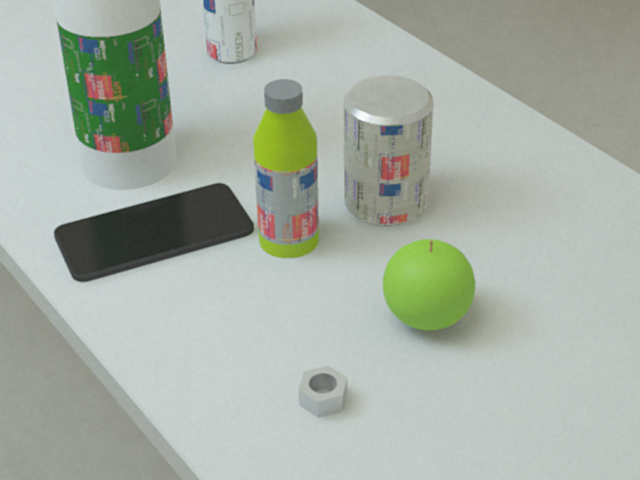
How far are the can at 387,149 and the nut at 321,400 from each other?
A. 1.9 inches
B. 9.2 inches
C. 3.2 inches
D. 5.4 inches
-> B.
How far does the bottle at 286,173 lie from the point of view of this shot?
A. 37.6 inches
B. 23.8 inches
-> A.
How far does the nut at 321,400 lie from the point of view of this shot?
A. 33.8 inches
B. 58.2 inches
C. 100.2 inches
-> A.
